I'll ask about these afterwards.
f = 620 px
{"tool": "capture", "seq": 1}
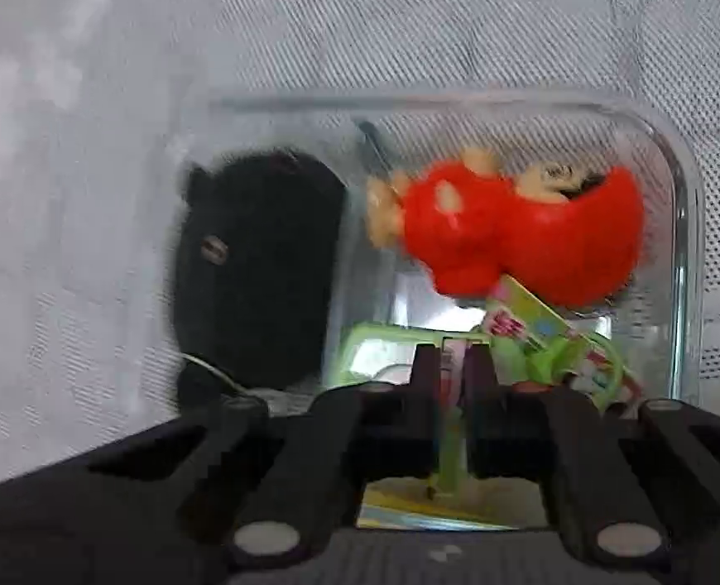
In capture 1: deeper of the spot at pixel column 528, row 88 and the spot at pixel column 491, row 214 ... the spot at pixel column 528, row 88
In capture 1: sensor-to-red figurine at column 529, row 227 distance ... 20.0 cm
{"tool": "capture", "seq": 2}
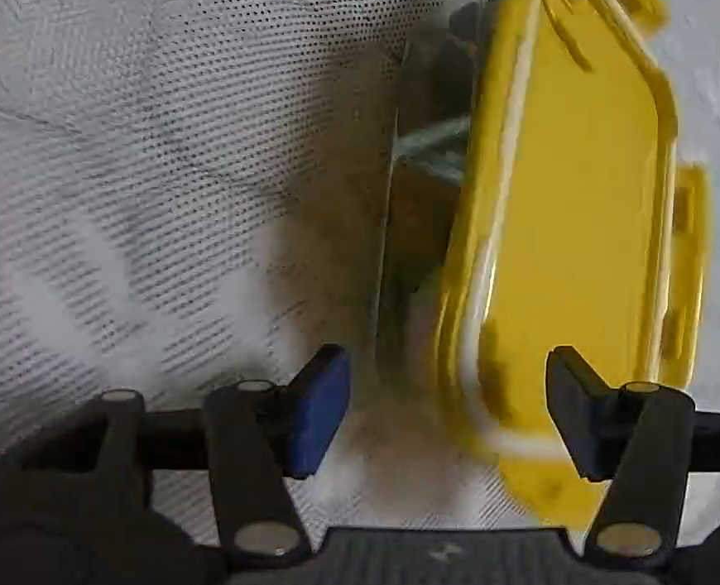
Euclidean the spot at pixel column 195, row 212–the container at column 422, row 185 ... 7.9 cm
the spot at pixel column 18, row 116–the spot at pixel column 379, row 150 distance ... 12.6 cm
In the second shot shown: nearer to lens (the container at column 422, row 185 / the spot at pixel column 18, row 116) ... the spot at pixel column 18, row 116
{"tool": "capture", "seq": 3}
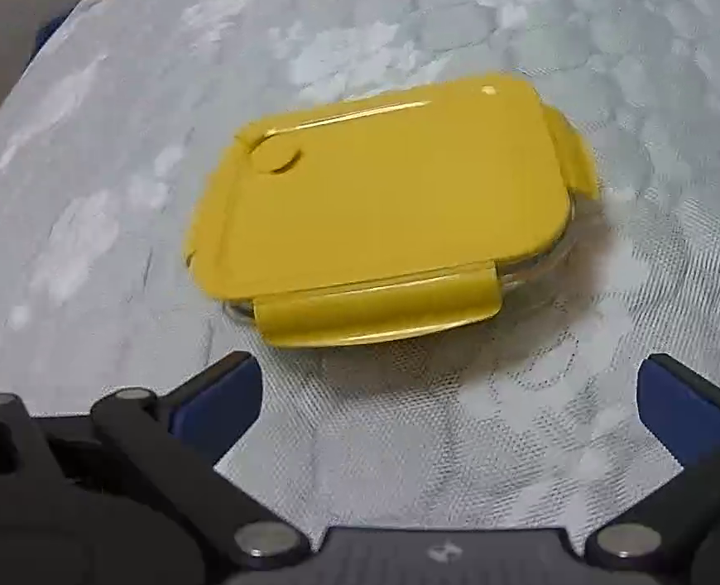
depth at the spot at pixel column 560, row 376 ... 30.0 cm
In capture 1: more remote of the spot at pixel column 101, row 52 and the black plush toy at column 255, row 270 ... the spot at pixel column 101, row 52
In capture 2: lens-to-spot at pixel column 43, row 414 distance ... 13.8 cm
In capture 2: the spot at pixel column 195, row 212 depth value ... 16.9 cm
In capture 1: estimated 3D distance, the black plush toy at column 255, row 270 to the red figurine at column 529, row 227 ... 9.4 cm
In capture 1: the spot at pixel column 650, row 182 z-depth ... 22.5 cm
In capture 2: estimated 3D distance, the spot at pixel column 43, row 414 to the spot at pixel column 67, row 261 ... 3.9 cm
